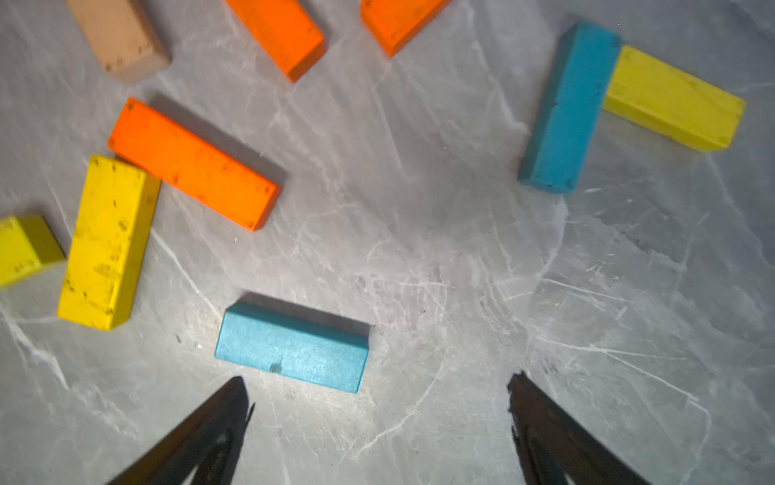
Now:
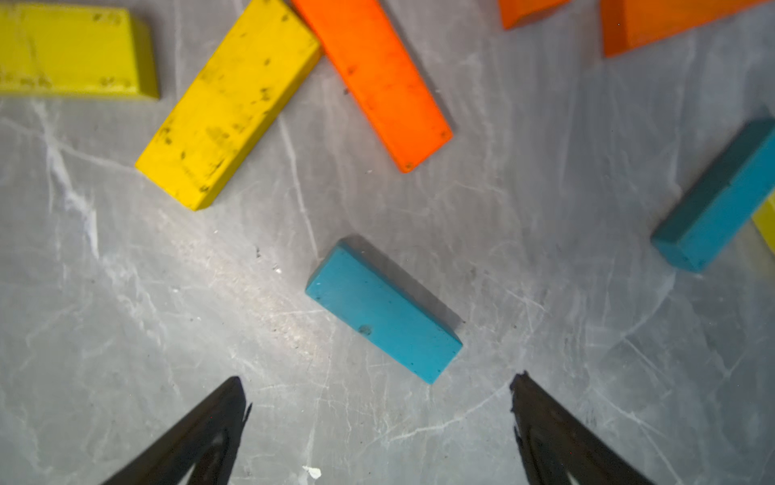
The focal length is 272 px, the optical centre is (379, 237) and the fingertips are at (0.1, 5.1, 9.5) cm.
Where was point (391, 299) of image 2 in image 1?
[285, 335]
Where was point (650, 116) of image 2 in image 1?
[458, 80]
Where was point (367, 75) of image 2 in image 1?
[188, 176]
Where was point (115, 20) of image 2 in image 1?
[8, 225]
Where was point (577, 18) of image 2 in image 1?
[349, 42]
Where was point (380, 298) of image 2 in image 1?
[276, 337]
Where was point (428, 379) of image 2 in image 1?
[352, 390]
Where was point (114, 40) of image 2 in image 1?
[12, 238]
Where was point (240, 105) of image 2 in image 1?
[109, 241]
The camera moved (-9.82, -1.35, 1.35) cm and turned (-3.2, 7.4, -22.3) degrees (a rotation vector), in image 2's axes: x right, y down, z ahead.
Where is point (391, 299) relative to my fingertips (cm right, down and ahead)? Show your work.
Match in image 1: (285, 335)
Lens distortion: small
Corrected for the turn = (285, 335) rotated by (3.2, -7.4, 22.3) degrees = (217, 272)
Disparity in x = 217 - 391 = -174 px
Pixels from centre = 217 - 379 = -162 px
Depth = (focal length · move right - pixels from centre · move ahead) / disparity = (272 · (-9.82) - (-162) · 1.35) / (-174) = (-2671.04 - (-218.7)) / (-174) = -2452.34 / (-174) = 14.1 cm
Right of the camera ≈ 0.6 cm
Down from the camera ≈ 3.0 cm
From the fingertips = (right, down, depth) - fingertips = (0.6, 3.0, 14.1) - (0.1, 5.1, 9.5) = (0.5, -2.1, 4.6) cm
Between the fingers? no
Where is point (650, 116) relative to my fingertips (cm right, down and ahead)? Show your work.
Match in image 1: (458, 80)
Lens distortion: small
Corrected for the turn = (458, 80) rotated by (3.2, -7.4, 22.3) degrees = (479, 102)
Disparity in x = 479 - 650 = -171 px
Pixels from centre = 479 - 379 = 100 px
Depth = (focal length · move right - pixels from centre · move ahead) / disparity = (272 · (-9.82) - 100 · 1.35) / (-171) = (-2671.04 - 135) / (-171) = -2806.04 / (-171) = 16.4 cm
Right of the camera ≈ 16.4 cm
Down from the camera ≈ -6.8 cm
From the fingertips = (right, down, depth) - fingertips = (16.4, -6.8, 16.4) - (0.1, 5.1, 9.5) = (16.3, -11.9, 6.9) cm
Between the fingers? no
